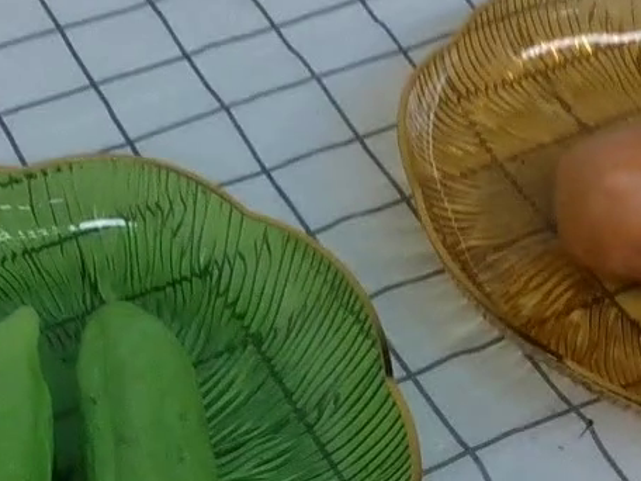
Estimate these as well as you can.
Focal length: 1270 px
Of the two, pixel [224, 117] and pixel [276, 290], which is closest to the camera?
pixel [276, 290]
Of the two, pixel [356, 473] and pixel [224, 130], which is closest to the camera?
pixel [356, 473]
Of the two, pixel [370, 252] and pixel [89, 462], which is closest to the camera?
pixel [89, 462]
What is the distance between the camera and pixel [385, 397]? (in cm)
44.9 centimetres
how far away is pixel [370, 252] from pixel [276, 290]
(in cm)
5.9 centimetres
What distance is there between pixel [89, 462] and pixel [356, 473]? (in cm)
9.6 centimetres
